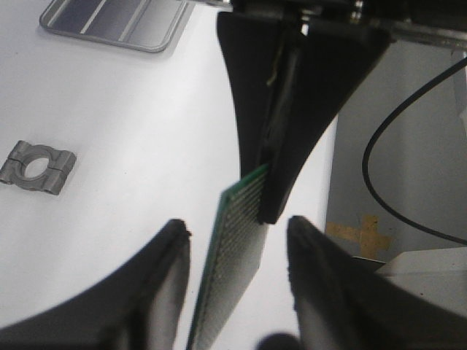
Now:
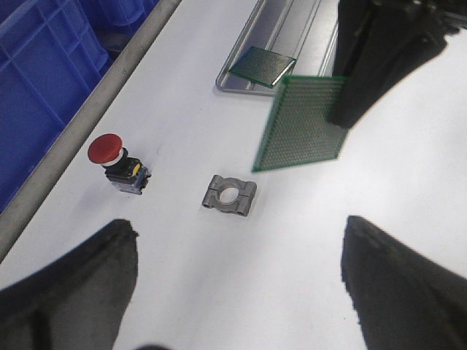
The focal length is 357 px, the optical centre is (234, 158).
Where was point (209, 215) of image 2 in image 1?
[7, 193]
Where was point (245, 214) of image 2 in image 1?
[55, 192]
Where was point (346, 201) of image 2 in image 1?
[182, 177]
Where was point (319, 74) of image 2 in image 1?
[172, 24]
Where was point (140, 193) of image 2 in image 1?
out of view
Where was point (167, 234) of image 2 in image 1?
out of view
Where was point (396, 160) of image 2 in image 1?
hidden
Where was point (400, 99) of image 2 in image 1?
hidden
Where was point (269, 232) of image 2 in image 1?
[85, 215]
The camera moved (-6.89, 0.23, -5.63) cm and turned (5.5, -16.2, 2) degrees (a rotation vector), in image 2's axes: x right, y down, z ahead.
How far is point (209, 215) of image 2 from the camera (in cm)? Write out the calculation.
In image 1: (7, 193)
Lens distortion: small
Corrected for the turn = (7, 193) rotated by (-5.5, 16.2, -2) degrees = (130, 227)
Shift in x = 130 − 209 = -79 px
Pixels from centre = 130 − 234 = -104 px
Depth = (focal length × move right − pixels from centre × move ahead) ÷ shift = (357 × (-6.89) − (-104) × (-5.63)) ÷ (-79) = (-2459.73 − 585.52) ÷ (-79) = -3045.25 ÷ (-79) = 38.5 cm
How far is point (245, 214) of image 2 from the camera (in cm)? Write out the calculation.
In image 1: (55, 192)
Lens distortion: small
Corrected for the turn = (55, 192) rotated by (-5.5, 16.2, -2) degrees = (169, 227)
Shift in x = 169 − 245 = -76 px
Pixels from centre = 169 − 234 = -65 px
Depth = (focal length × move right − pixels from centre × move ahead) ÷ shift = (357 × (-6.89) − (-65) × (-5.63)) ÷ (-76) = (-2459.73 − 365.95) ÷ (-76) = -2825.68 ÷ (-76) = 37.2 cm
